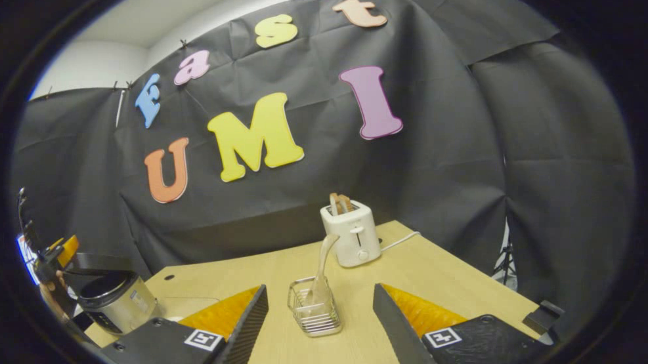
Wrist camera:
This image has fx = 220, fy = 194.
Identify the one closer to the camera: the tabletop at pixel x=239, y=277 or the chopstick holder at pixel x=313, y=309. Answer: the chopstick holder
